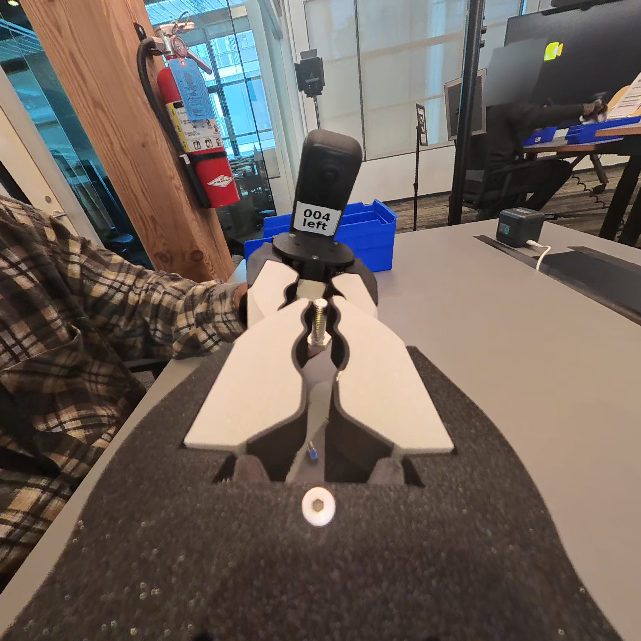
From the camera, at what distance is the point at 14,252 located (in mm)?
295

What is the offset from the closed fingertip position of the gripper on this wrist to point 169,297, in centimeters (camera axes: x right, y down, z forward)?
(-21.7, -2.4, 24.3)

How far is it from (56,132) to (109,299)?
12.121 feet

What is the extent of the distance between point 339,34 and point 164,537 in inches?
219.96

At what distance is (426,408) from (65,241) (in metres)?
0.483

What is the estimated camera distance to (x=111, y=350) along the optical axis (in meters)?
0.373

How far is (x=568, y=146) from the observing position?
181.6 centimetres

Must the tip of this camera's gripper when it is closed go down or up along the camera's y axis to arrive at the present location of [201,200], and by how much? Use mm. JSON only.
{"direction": "up", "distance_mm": 313}

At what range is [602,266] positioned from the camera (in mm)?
421

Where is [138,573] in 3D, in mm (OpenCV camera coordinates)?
(-28, 39, 41)

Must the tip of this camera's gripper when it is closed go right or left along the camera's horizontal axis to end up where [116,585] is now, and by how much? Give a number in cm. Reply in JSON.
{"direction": "left", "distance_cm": 3.0}

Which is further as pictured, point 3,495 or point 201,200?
point 201,200

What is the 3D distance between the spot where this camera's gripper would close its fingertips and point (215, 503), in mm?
106

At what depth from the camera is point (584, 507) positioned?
17.1 cm

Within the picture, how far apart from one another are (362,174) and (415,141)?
1011 millimetres

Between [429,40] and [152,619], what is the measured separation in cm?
583.5

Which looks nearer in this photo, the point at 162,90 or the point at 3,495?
the point at 3,495

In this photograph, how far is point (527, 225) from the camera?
505 millimetres

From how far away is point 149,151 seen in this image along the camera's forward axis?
2.113 ft

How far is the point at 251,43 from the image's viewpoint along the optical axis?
11.856 ft

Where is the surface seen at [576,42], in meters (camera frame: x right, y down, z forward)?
(2.728, -2.963, 2.867)

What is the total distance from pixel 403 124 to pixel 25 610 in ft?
18.333

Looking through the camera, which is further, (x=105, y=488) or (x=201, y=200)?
(x=201, y=200)

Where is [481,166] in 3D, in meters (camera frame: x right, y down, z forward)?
(1.226, -1.175, 2.050)

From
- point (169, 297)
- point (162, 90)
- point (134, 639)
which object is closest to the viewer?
point (134, 639)

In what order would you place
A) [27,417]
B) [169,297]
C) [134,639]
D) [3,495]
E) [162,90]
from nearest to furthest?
[134,639]
[3,495]
[27,417]
[169,297]
[162,90]

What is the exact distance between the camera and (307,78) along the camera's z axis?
9.176ft
